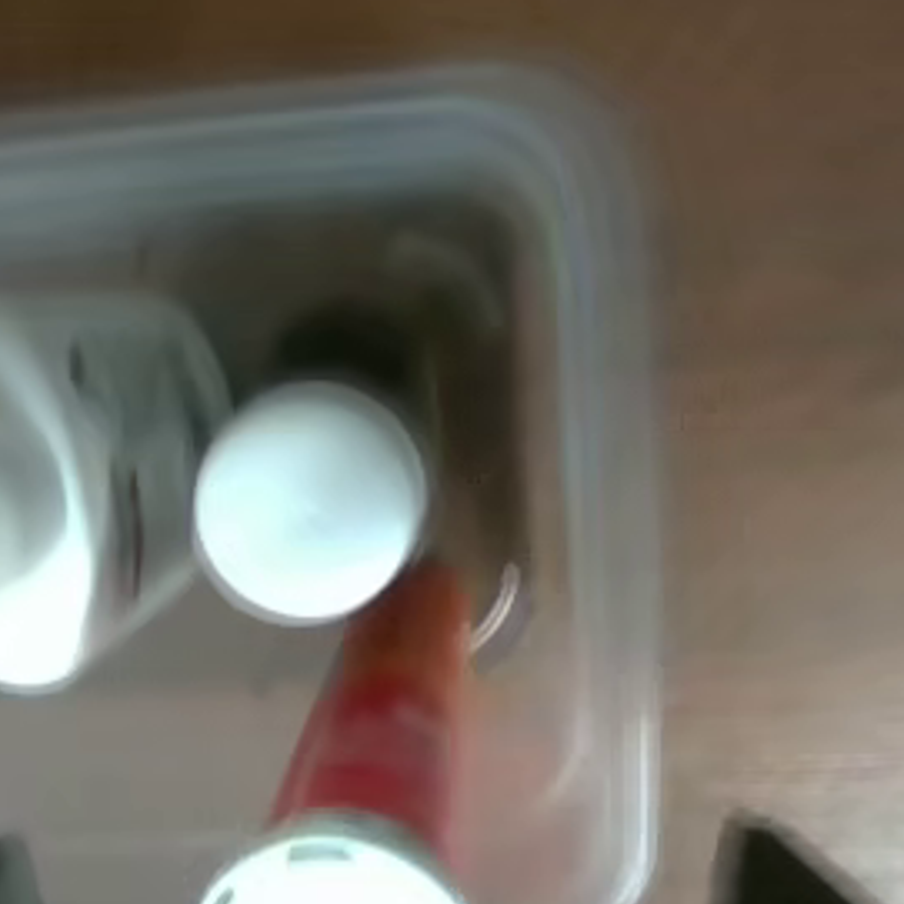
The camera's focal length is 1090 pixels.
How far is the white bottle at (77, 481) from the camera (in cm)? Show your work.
Physical size ≈ 5.6 cm
Opposite edges: (28, 303), (120, 634)
Size in the image = √((120 - 28)² + (634 - 303)²) = 344 px
Distance = focal length × physical size / size in the image = 1090 × 5.6 / 344 = 17.7 cm
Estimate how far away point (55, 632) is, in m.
0.17
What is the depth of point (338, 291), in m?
0.25
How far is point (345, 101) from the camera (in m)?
0.24
